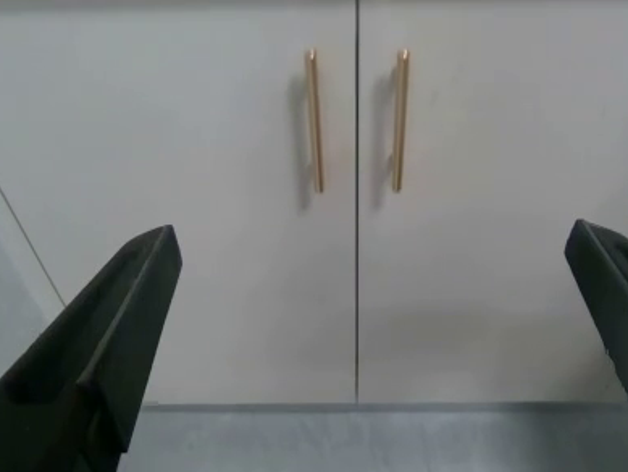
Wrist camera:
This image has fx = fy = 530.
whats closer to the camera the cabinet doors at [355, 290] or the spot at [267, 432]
Looking at the cabinet doors at [355, 290] and the spot at [267, 432], what sits nearer the lens is the cabinet doors at [355, 290].
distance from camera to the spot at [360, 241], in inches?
From where the picture was taken, the spot at [360, 241] is about 24.3 inches away.
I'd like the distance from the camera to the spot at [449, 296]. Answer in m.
From the viewpoint of this photo, the spot at [449, 296] is 0.676 meters away.
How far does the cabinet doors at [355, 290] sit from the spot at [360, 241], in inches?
As the crow flies, the spot at [360, 241] to the cabinet doors at [355, 290] is 3.3 inches.
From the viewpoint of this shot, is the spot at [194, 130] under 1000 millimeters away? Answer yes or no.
Yes
